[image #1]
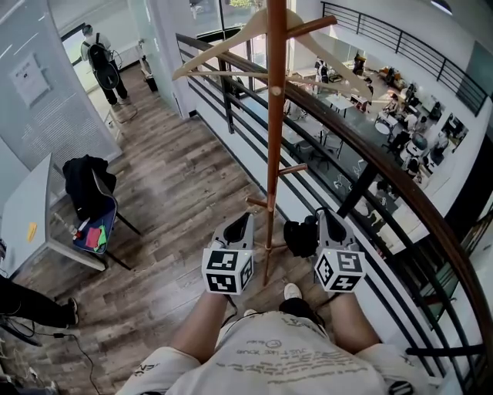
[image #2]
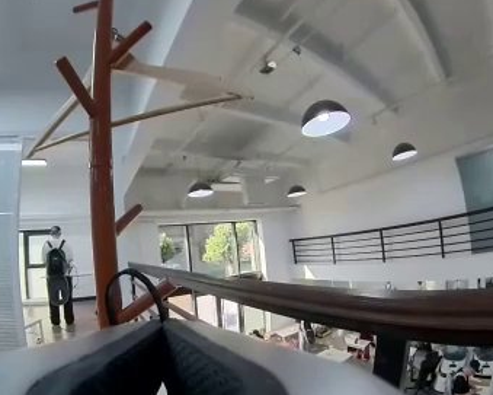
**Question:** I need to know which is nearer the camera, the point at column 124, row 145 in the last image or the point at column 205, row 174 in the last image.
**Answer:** The point at column 124, row 145 in the last image

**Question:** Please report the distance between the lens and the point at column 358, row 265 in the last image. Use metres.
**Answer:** 5.71 meters

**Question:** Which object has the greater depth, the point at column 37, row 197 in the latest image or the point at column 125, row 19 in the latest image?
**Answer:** The point at column 37, row 197 in the latest image

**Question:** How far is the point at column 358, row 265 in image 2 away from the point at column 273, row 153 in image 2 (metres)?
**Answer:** 3.56 meters

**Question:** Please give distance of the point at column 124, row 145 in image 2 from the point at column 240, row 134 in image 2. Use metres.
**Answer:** 2.90 meters

